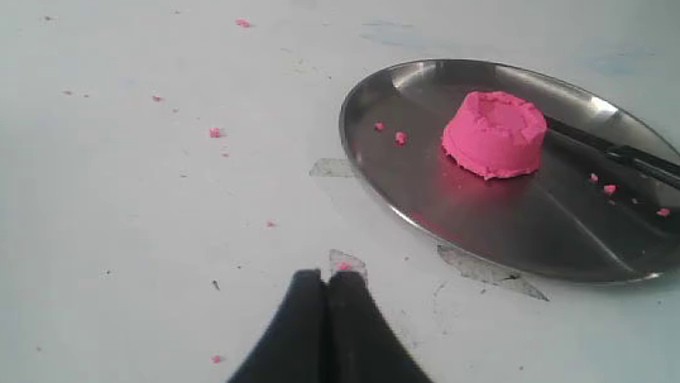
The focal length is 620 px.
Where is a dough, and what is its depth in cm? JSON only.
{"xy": [494, 134], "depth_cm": 42.0}
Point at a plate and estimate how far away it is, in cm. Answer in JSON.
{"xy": [511, 235], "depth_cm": 39.6}
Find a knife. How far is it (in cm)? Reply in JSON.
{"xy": [656, 170], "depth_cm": 43.5}
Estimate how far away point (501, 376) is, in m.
0.311
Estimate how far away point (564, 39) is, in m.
0.682
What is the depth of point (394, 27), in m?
0.649
